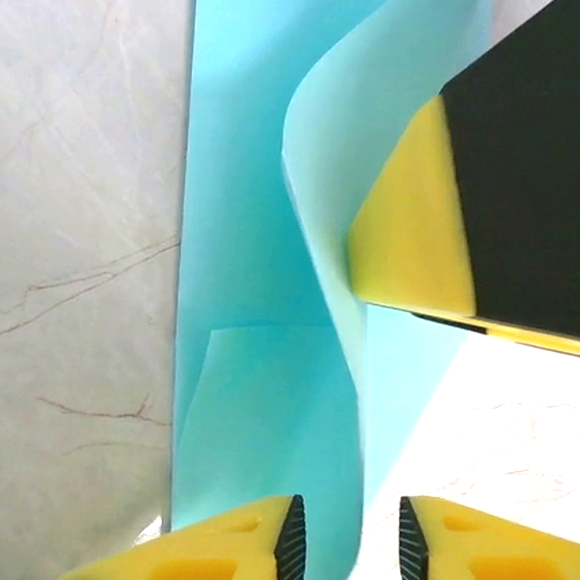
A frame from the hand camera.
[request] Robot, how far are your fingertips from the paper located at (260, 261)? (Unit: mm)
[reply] About 52 mm.
